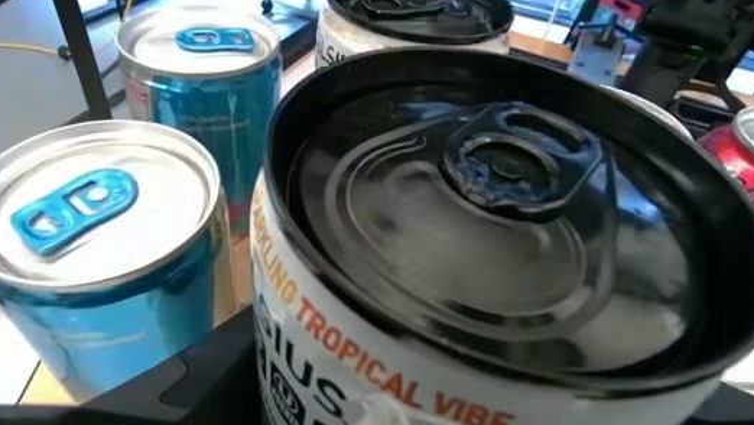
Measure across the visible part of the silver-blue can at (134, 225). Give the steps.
True span ≈ 4.9 cm
Edge pixels: (2, 305), (219, 175)
Span in the image = √((219 - 2)² + (305 - 175)²) = 253 px
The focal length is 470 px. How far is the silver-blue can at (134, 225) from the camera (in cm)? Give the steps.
Depth = focal length · true span / span in the image = 470 · 4.9 / 253 = 9.1 cm
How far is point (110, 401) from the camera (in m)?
0.06
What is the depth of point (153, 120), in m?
0.14
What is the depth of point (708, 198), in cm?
6.4
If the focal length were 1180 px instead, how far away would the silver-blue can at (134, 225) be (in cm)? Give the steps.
Depth = focal length · true span / span in the image = 1180 · 4.9 / 253 = 22.9 cm
